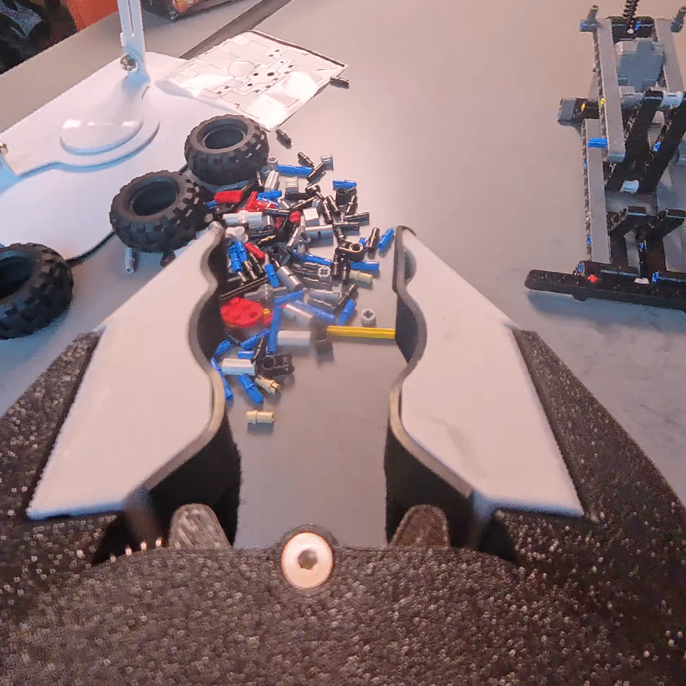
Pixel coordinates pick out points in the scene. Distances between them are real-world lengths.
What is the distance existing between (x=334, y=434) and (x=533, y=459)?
0.440ft

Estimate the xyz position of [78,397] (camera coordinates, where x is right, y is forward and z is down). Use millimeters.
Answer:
(-47, 77, 9)

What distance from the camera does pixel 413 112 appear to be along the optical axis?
0.31 meters

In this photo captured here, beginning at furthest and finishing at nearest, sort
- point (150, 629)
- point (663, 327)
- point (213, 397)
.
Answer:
1. point (663, 327)
2. point (213, 397)
3. point (150, 629)

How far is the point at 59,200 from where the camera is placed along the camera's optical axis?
0.914ft

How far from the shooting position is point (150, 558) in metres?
0.06

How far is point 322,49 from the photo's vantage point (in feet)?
1.20

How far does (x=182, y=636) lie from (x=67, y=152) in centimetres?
35.3

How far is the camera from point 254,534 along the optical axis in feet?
0.60

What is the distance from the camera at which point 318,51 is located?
0.36 m

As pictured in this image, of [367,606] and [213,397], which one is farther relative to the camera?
[213,397]

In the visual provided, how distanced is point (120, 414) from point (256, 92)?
0.33m

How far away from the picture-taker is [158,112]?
12.70 inches

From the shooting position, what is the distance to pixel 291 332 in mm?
219

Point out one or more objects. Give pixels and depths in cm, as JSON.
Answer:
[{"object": "white book stand", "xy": [49, 165], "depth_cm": 29.7}, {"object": "sticker sheet", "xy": [255, 77], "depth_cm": 33.9}, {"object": "grey table", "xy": [448, 108], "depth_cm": 31.3}]

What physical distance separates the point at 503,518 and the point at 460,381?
0.03m

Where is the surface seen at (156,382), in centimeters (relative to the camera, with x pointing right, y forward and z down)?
(-3.4, 8.1, 0.6)
